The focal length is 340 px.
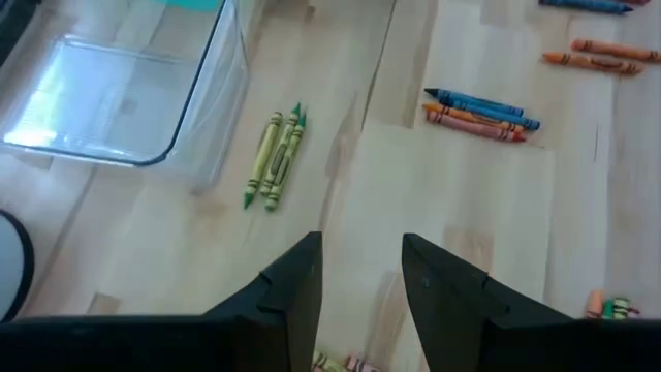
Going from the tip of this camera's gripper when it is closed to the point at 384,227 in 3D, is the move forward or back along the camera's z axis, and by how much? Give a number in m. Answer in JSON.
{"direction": "forward", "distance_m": 0.173}

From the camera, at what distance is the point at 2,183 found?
0.296 meters

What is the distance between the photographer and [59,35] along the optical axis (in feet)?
1.107

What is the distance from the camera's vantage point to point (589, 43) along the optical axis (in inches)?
12.77

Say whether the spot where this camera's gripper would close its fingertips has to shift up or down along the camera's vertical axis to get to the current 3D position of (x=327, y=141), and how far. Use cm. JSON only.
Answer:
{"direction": "up", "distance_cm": 6.2}

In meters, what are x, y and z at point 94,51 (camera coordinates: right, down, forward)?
(-0.240, -0.138, 0.332)

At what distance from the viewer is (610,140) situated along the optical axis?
30.3 centimetres

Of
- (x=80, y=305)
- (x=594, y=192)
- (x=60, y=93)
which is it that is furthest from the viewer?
(x=60, y=93)

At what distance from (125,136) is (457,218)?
0.307 m

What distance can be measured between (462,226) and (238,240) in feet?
0.620

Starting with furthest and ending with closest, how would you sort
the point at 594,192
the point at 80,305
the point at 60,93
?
the point at 60,93 → the point at 594,192 → the point at 80,305

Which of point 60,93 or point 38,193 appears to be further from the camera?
point 60,93

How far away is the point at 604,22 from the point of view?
337mm

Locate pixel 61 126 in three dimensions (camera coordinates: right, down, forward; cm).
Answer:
(-25.5, -5.8, 31.0)

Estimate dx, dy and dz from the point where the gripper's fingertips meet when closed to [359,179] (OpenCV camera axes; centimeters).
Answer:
(1.3, -2.8, 18.5)

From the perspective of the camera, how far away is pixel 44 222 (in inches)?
11.25

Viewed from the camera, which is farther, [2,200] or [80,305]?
[2,200]

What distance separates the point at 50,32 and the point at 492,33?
44.9cm

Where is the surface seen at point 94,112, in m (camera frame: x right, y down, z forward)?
(-0.226, -0.073, 0.314)

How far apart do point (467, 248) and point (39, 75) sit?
0.433m

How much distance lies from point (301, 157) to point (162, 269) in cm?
14.8

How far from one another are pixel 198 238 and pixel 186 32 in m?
0.211

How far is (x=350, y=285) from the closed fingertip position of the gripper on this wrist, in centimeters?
17.1

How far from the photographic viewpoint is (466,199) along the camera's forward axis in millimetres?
288

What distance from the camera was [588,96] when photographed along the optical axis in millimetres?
315

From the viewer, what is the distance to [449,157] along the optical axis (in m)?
0.299

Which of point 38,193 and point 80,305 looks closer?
point 80,305
